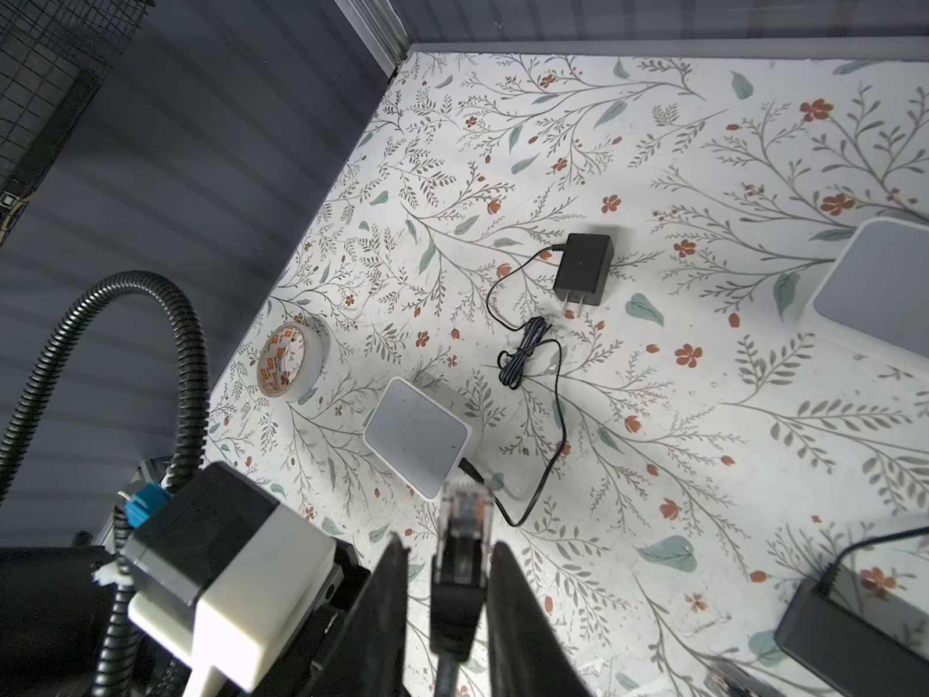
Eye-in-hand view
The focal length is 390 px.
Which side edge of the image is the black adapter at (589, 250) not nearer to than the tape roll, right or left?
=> left
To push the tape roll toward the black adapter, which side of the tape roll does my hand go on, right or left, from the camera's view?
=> left
